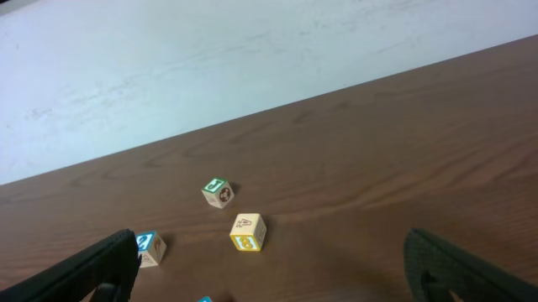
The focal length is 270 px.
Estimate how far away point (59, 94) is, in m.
0.658
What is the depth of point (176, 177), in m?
0.502
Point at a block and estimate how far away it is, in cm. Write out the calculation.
Pixel: (249, 230)
Edges: (247, 214), (247, 251)
Size in pixels = 251 - 214 = 37 px
Actual size ≈ 4.1 cm
Distance = focal length · actual size / size in pixels = 270 · 4.1 / 37 = 29.9 cm
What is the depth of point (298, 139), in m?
0.485
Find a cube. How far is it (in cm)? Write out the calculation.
Pixel: (217, 192)
Edges: (208, 201), (229, 183)
Size in pixels = √((229 - 208)² + (201 - 183)²) = 28 px
Actual size ≈ 4.0 cm
Distance = focal length · actual size / size in pixels = 270 · 4.0 / 28 = 38.6 cm
